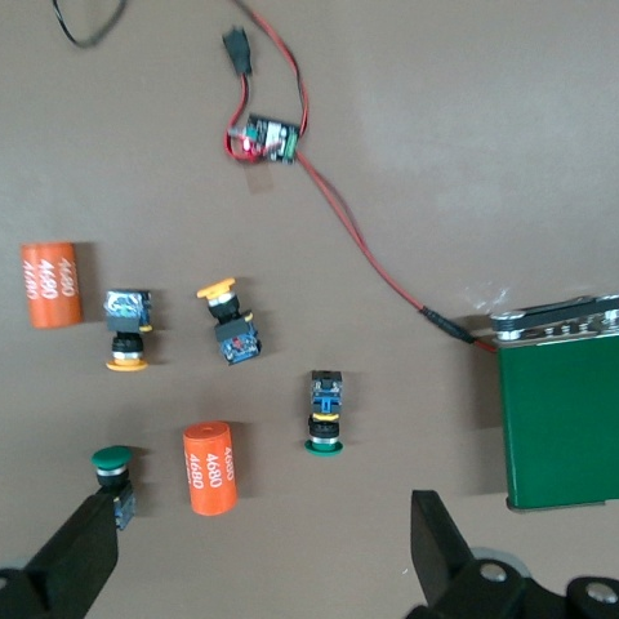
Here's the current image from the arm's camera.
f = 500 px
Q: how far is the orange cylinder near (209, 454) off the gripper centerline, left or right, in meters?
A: left: 0.075
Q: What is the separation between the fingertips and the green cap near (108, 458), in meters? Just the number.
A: 0.391
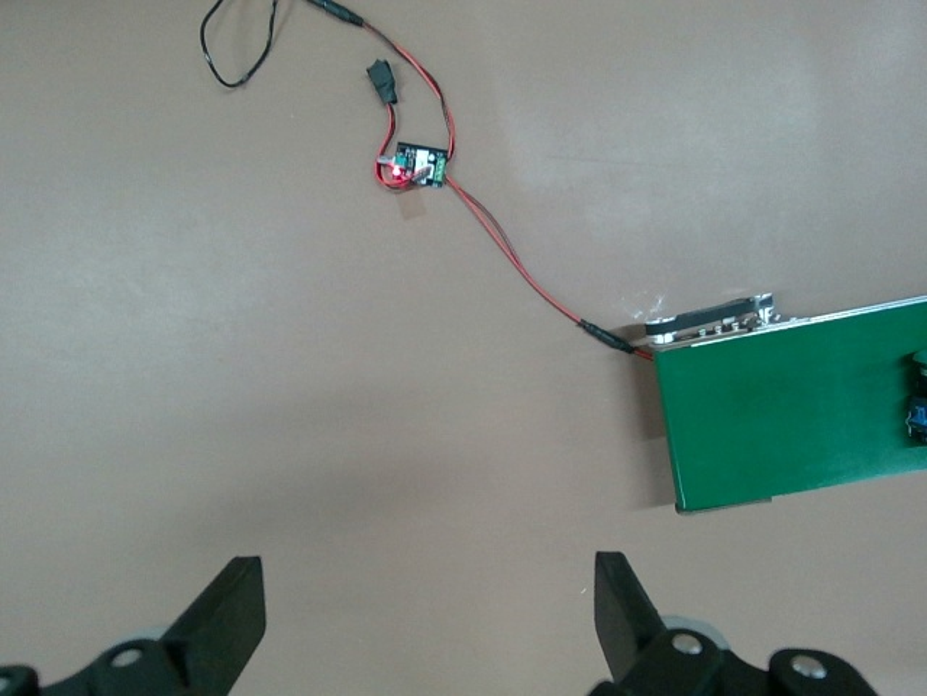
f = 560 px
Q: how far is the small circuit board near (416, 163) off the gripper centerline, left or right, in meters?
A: left: 0.039
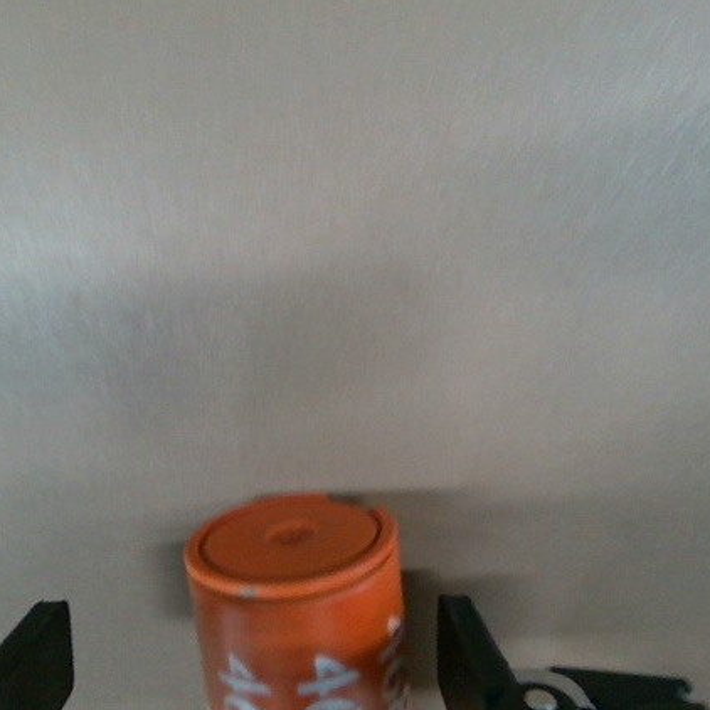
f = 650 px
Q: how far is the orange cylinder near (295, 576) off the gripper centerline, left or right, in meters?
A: right: 0.010
